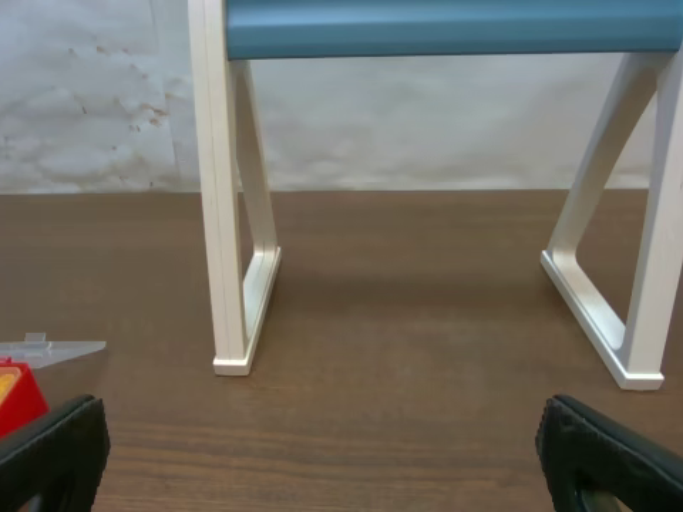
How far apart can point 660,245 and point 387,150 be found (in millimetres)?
364

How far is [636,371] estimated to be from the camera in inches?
12.58

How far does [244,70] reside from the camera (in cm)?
31.5

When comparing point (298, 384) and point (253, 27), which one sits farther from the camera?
point (298, 384)

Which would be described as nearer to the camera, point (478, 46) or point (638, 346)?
point (478, 46)

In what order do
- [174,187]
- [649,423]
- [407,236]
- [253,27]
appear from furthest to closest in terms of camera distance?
[174,187] → [407,236] → [649,423] → [253,27]

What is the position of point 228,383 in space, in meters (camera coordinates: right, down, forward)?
(-0.082, 0.092, 0.333)

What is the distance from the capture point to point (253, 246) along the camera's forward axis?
0.499 metres

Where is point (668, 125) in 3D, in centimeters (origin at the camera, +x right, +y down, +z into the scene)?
(18.9, -7.6, 27.7)

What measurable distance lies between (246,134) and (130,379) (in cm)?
20.6

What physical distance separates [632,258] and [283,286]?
347mm

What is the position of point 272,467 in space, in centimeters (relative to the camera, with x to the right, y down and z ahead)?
(-4.1, 12.6, 27.5)

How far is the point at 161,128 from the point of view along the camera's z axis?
590mm

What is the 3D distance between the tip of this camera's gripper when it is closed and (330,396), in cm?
23.3

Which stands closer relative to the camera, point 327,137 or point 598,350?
point 598,350

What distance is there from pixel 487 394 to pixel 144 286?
317 mm

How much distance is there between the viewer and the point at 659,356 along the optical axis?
31.4 cm

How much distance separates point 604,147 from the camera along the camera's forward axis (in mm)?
366

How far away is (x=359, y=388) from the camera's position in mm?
328

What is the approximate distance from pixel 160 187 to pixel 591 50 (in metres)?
0.527

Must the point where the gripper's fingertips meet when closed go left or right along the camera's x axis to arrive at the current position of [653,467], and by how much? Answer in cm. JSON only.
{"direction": "right", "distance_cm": 4.9}

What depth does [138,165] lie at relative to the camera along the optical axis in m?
0.612

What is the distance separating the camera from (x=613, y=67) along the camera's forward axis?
0.562 metres

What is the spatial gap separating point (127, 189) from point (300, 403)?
45.2 centimetres

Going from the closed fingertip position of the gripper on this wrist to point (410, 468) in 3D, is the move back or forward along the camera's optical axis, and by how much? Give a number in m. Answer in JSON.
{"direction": "forward", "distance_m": 0.175}

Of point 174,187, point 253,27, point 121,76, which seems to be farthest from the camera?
point 174,187

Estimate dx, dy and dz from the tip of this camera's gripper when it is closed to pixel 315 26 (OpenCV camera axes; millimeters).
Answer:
(-12, -167, 176)
